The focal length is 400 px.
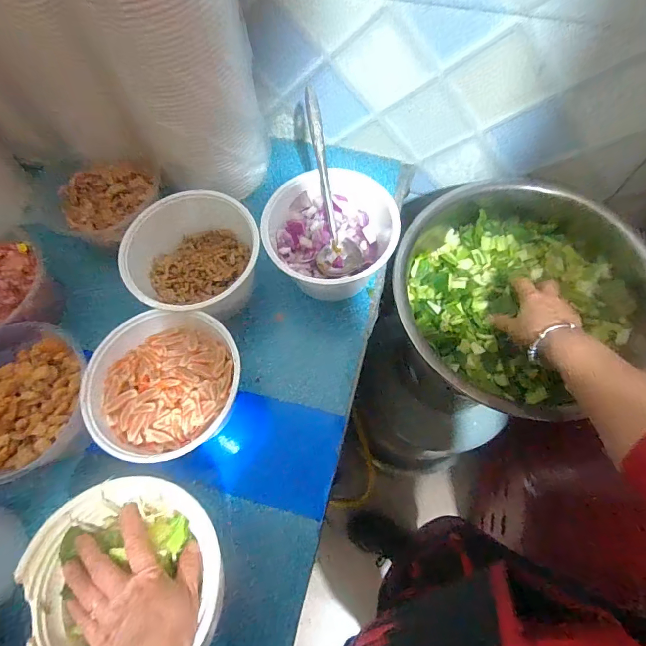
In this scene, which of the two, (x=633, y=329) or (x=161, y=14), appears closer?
(x=161, y=14)

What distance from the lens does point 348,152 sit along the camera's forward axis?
65.4cm

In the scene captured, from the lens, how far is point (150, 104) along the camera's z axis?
0.48m

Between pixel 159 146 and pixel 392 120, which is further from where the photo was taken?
pixel 392 120

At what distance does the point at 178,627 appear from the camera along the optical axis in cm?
31.1

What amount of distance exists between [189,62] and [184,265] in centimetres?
23.7

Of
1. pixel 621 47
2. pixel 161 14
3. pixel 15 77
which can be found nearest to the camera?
pixel 161 14

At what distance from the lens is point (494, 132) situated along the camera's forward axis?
1.891ft

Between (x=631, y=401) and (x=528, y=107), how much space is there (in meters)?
0.40

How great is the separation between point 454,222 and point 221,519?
1.787 ft

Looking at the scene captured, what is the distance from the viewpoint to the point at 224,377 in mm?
451

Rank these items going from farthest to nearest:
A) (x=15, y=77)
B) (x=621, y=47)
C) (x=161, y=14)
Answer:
1. (x=15, y=77)
2. (x=621, y=47)
3. (x=161, y=14)

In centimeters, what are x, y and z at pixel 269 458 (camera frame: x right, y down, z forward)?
(-6.5, 16.6, 48.9)

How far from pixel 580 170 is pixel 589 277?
0.16 m

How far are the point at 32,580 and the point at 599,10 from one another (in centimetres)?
77.5

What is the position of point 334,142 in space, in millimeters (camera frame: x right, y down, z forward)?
(18, -293, 646)

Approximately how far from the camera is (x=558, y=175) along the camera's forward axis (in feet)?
1.96

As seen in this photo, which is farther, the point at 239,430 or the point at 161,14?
the point at 239,430

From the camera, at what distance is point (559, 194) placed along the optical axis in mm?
583

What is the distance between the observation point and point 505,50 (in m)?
0.47

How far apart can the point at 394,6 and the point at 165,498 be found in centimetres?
59.4

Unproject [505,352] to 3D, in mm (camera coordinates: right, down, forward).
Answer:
(253, 42, 552)

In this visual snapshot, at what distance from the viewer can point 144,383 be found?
0.46 metres
